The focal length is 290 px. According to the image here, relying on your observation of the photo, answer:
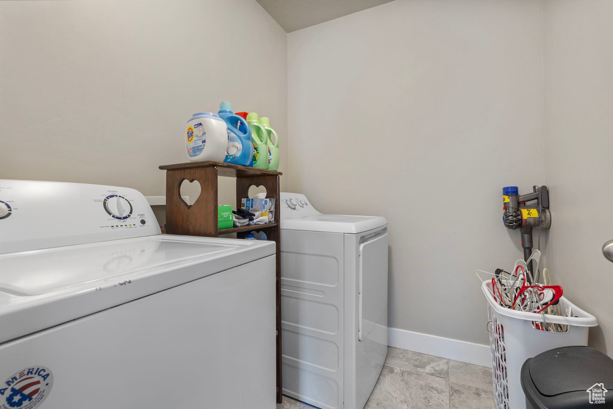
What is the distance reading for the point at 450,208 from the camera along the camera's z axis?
1.90 m

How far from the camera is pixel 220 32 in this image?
1.74 metres

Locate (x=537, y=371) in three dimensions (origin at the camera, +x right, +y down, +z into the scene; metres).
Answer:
(0.54, 0.39, 0.67)

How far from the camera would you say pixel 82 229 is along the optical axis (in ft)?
2.87

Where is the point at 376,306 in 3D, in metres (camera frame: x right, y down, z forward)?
(0.39, 0.57, 1.60)

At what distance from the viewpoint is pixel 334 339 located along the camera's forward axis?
1387 mm

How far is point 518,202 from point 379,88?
1168 millimetres

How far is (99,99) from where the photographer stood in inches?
45.0

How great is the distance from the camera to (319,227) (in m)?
1.40

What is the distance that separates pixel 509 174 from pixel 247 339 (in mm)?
1777

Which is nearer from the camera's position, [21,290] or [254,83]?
[21,290]

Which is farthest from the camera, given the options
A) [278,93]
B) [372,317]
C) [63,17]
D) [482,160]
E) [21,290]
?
[278,93]

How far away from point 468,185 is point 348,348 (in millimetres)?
1257

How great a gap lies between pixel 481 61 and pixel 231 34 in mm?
1583

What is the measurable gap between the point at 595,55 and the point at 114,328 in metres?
1.61

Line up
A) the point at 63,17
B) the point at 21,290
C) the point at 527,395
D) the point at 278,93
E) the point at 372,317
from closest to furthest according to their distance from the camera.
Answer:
the point at 21,290
the point at 527,395
the point at 63,17
the point at 372,317
the point at 278,93

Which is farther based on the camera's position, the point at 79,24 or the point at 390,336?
the point at 390,336

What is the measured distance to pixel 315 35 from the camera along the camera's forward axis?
235cm

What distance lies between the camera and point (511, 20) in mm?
1729

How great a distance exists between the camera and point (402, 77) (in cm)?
202

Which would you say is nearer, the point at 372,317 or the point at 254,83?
the point at 372,317

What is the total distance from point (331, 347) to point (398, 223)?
1.01 m

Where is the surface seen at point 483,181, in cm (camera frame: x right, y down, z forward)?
(111, -15, 181)
